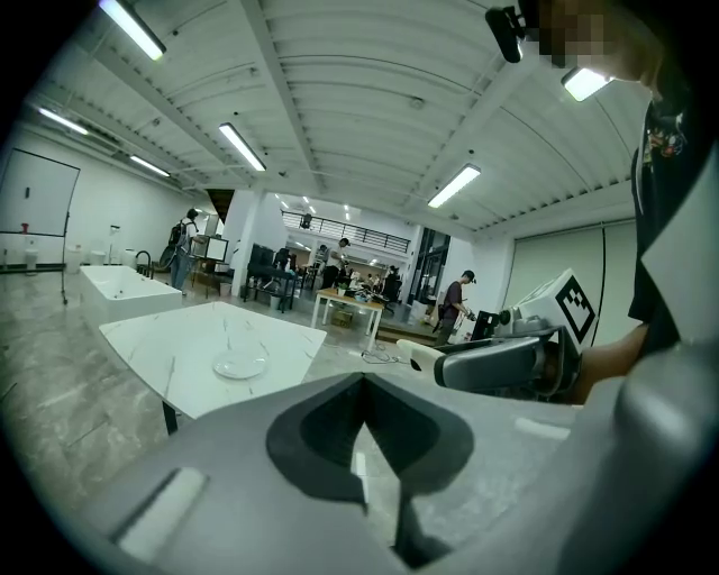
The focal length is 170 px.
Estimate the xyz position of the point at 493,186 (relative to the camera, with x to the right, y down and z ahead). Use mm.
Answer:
(2028, -1565, 1991)

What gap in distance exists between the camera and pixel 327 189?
3.447 m

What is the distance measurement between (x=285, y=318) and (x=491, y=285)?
4.207 metres

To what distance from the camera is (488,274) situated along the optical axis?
124.85 inches

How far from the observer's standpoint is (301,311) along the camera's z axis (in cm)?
380.6

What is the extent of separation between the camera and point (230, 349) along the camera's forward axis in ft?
1.553

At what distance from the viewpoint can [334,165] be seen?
2.616 m

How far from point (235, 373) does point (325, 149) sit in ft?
9.980

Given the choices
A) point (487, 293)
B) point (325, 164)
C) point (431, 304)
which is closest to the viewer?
point (325, 164)

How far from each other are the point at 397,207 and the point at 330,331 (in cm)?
304.1

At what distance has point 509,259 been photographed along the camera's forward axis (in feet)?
8.984

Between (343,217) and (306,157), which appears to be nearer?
(306,157)

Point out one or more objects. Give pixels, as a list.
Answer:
- clear round plate (240, 363)

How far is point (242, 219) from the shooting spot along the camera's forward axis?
386.9 centimetres

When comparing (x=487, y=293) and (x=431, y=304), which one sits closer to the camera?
(x=487, y=293)

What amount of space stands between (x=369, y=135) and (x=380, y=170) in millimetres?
778

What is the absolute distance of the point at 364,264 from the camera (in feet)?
17.388

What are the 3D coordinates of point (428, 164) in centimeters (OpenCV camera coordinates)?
(97.9, -182.3, 207.4)
